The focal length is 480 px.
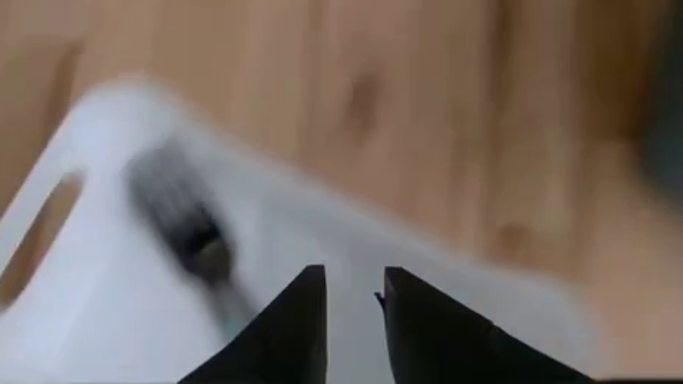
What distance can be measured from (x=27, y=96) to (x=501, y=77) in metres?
0.25

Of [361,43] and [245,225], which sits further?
[361,43]

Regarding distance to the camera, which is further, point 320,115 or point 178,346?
point 320,115

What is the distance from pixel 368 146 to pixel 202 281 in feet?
0.35

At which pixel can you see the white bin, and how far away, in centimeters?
(56, 303), 21.9 centimeters

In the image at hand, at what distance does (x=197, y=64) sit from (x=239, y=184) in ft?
0.23

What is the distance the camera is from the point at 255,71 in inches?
9.83

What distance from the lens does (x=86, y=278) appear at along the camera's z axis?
222 mm

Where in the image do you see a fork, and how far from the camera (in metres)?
[181, 231], 0.221 metres

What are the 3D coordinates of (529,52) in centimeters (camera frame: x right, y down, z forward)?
(9.9, -7.4, 25.9)

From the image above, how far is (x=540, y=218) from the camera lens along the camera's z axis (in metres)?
0.24

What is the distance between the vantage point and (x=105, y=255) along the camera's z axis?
0.23 m

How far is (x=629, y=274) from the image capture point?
238mm

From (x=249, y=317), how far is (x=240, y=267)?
0.079ft

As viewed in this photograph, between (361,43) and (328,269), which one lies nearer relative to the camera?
(328,269)

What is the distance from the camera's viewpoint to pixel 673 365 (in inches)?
9.08

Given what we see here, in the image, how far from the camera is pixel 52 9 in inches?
9.89

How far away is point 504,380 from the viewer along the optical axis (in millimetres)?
59

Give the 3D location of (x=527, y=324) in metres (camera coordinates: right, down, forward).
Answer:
(0.088, 0.063, 0.231)
